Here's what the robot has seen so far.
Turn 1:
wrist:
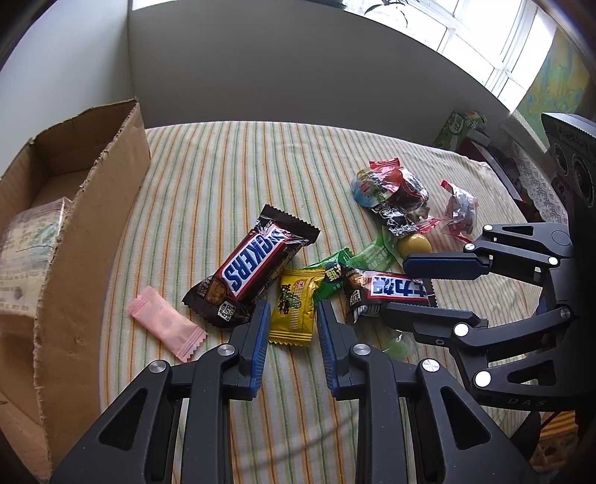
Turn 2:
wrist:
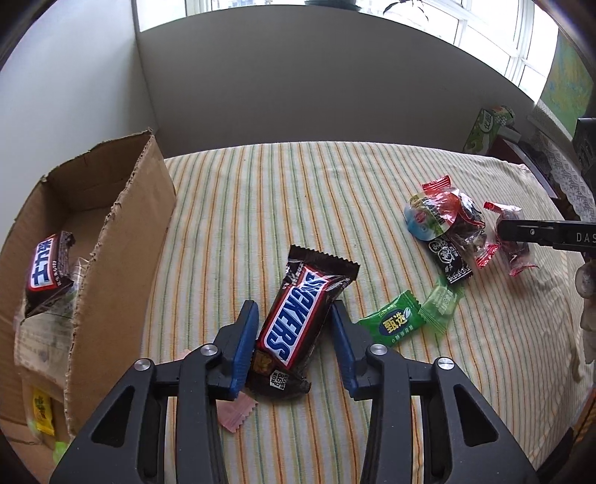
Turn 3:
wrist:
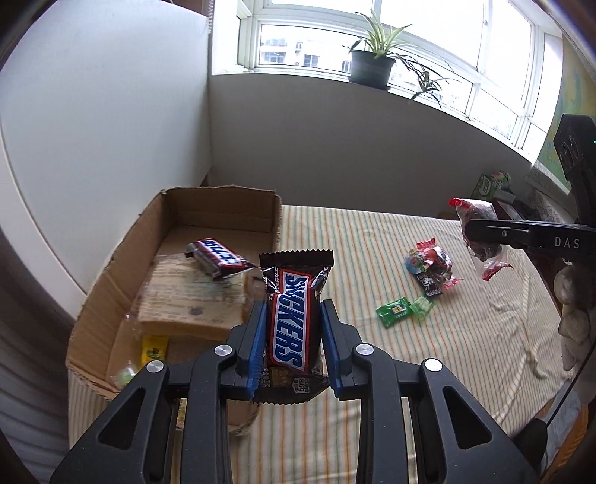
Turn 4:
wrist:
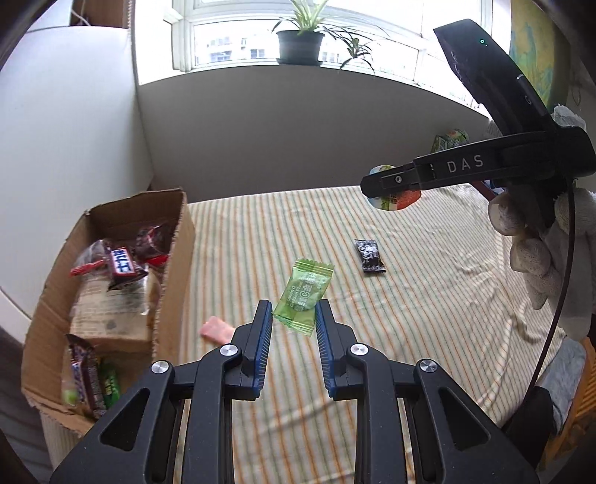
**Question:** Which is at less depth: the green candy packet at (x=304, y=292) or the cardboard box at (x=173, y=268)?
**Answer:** the green candy packet

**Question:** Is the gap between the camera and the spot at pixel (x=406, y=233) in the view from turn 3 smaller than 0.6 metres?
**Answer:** yep

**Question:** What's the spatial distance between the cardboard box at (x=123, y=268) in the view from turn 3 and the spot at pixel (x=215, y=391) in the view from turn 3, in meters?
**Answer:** 0.213 metres

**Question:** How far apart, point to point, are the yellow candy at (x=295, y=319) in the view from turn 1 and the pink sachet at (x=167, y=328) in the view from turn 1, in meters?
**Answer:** 0.071 metres

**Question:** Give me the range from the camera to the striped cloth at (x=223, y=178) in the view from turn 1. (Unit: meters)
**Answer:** 0.174 metres

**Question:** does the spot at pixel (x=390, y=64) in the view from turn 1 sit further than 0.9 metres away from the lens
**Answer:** nope

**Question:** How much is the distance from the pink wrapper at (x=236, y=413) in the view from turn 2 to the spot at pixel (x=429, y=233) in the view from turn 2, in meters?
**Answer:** 0.166 metres

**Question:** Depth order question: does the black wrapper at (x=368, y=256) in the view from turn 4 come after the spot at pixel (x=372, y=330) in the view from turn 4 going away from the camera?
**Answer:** yep

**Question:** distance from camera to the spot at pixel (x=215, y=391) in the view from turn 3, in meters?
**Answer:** 0.055 metres

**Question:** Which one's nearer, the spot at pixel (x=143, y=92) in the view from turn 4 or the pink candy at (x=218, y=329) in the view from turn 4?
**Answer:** the pink candy at (x=218, y=329) in the view from turn 4

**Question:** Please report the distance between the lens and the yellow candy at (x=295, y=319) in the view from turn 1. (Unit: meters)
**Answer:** 0.117 metres

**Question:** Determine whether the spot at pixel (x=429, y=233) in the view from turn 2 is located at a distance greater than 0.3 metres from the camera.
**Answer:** nope

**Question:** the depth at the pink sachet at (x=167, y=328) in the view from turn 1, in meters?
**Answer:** 0.106 metres

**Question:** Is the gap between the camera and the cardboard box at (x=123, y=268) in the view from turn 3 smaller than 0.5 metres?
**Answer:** yep

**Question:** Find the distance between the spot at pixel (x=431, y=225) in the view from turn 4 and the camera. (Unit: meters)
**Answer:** 0.311 metres

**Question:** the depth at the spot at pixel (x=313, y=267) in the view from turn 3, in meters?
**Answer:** 0.135 metres

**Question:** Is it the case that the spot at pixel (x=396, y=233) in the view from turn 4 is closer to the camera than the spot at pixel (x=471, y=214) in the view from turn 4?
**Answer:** yep

